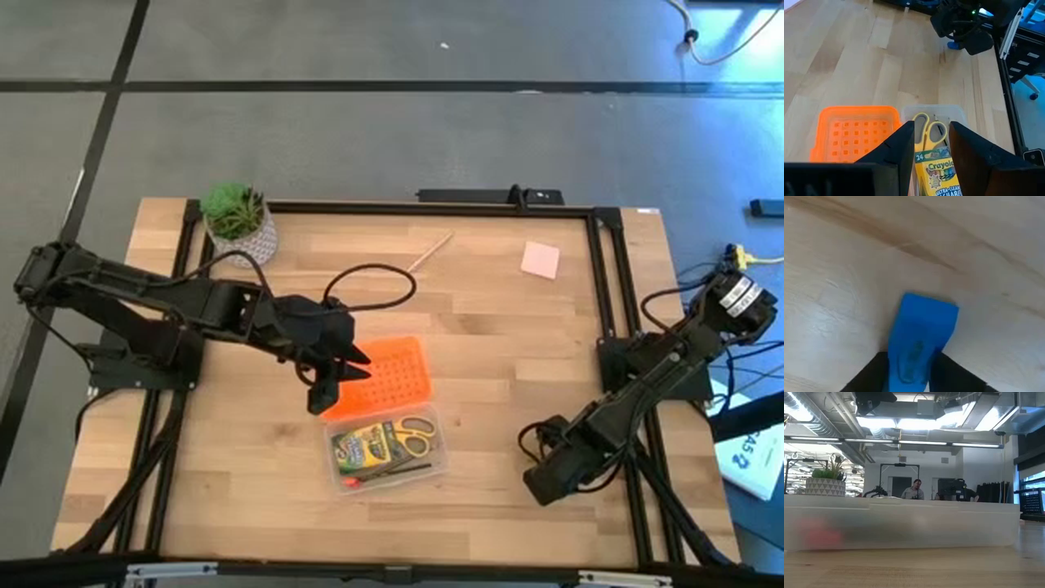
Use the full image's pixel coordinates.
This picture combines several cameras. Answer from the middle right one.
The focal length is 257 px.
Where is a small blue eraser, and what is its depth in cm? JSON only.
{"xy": [924, 329], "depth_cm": 9.1}
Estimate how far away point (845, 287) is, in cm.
8.2
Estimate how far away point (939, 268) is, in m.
0.077
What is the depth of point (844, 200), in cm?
6.7
